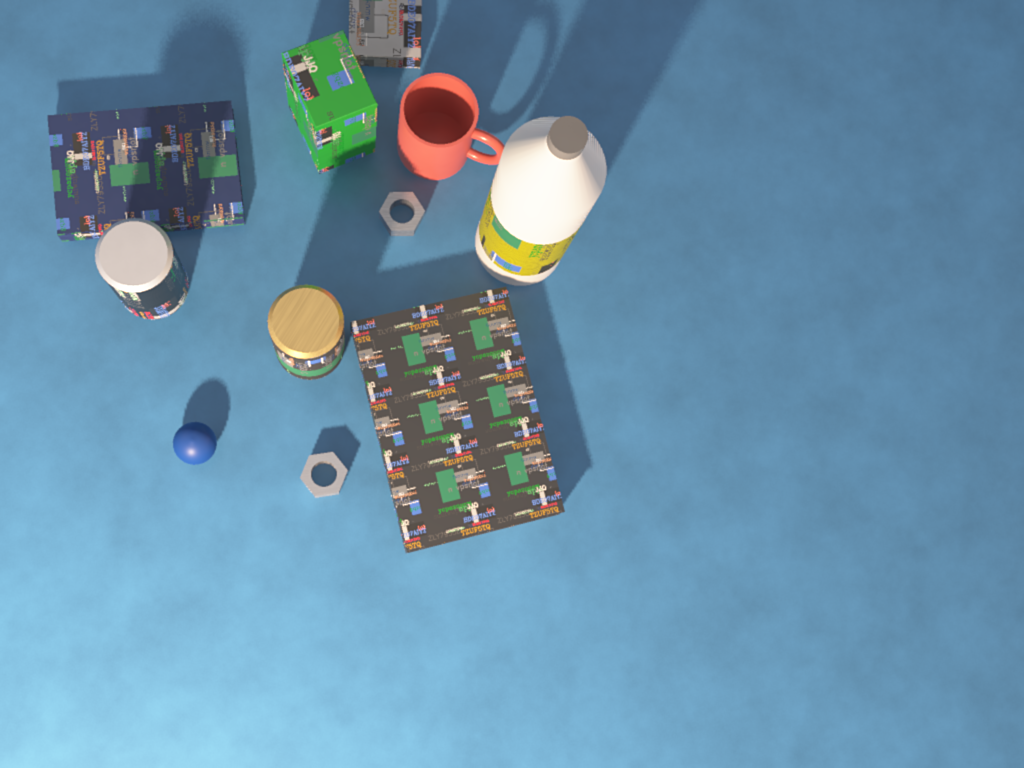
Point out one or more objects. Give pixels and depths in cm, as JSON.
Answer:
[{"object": "mug", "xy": [441, 121], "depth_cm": 133.2}, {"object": "ball", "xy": [194, 443], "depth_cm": 121.8}]

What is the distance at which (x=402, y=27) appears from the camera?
52.00 inches

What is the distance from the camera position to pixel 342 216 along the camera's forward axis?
51.54 inches

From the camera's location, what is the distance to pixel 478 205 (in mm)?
1327

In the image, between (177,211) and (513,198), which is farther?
(177,211)

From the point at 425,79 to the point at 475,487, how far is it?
0.383 meters

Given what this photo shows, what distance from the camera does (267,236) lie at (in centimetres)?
129.7

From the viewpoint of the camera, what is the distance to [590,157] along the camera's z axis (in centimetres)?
106.4

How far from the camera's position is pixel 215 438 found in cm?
123.6

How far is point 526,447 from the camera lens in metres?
1.258

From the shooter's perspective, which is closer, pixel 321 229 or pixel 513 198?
pixel 513 198

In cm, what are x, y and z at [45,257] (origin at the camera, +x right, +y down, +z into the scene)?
(-44.3, -12.0, 126.9)

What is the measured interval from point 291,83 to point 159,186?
0.550 feet

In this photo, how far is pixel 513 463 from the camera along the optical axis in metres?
1.254

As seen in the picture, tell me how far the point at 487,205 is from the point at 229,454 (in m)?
0.339

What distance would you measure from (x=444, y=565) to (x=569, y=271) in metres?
0.315

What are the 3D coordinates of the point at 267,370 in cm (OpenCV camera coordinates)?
(-23.4, -1.3, 127.6)

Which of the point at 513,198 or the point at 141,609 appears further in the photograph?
the point at 141,609
